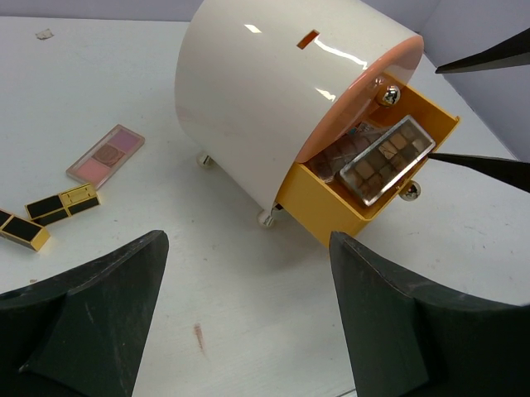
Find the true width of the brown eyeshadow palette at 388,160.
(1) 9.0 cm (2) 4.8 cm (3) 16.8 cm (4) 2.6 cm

2

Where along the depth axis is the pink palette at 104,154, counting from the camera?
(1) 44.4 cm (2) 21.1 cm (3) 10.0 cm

1

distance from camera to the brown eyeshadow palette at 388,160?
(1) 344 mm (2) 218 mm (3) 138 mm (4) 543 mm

1

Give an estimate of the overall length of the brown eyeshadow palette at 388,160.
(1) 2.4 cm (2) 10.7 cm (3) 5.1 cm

2

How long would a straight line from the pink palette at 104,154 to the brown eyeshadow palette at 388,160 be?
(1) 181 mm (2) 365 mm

2

